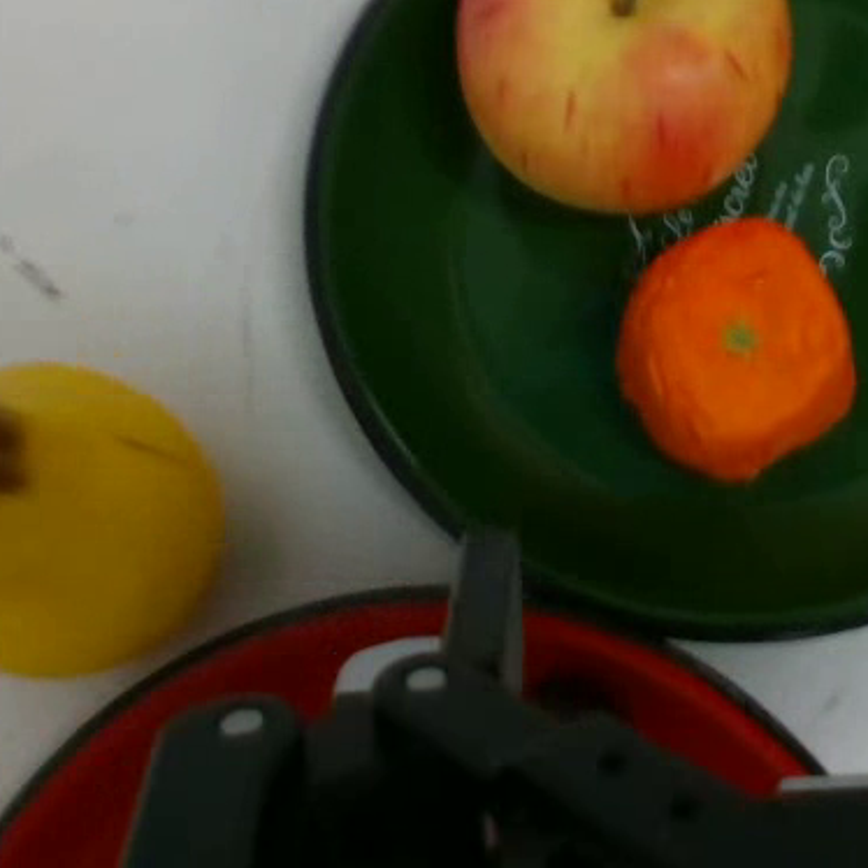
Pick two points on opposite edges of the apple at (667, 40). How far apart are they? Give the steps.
Physical span ≈ 8.0 cm
Edges: (456, 40), (790, 40)
Span in pixels = 790 - 456 = 334 px
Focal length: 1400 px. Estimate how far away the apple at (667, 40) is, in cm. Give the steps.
Distance = focal length · physical span / span in pixels = 1400 · 8.0 / 334 = 33.5 cm
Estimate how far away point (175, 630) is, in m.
0.35
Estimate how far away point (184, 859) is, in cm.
10.8
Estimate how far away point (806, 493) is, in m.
0.37
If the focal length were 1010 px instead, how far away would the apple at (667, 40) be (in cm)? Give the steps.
Distance = focal length · physical span / span in pixels = 1010 · 8.0 / 334 = 24.2 cm
